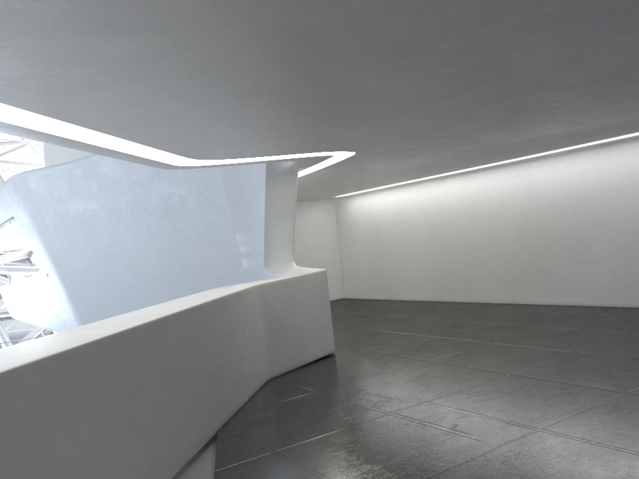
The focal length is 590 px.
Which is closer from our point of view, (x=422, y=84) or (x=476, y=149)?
(x=422, y=84)

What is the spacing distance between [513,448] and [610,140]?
9.56 meters

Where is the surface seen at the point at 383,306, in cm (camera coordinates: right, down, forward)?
(204, 214, 1877)

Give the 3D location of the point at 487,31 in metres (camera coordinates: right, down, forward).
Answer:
(1.41, -1.75, 4.92)

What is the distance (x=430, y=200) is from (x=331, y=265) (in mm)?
5422

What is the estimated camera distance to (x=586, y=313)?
1342cm

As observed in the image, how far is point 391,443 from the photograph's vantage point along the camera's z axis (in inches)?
255

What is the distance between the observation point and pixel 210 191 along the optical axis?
1617 cm

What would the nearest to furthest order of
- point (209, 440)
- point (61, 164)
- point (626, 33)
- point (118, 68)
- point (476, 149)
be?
1. point (118, 68)
2. point (626, 33)
3. point (209, 440)
4. point (476, 149)
5. point (61, 164)

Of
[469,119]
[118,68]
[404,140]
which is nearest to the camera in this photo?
[118,68]

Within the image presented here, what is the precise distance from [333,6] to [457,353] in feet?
26.3

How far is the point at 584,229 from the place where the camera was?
14.4 metres

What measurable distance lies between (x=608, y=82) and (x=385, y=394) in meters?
5.11

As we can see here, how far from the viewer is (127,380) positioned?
5.45 meters

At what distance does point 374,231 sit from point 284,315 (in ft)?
34.7

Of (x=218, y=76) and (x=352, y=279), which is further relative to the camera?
(x=352, y=279)

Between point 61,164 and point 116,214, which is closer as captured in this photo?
point 116,214

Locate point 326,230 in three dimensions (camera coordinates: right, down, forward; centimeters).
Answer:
(26, -34, 2232)

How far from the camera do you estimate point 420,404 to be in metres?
7.79

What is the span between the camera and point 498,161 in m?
15.1

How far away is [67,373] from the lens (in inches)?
180

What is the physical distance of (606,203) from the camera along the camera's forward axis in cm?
1388

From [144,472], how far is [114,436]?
69 centimetres
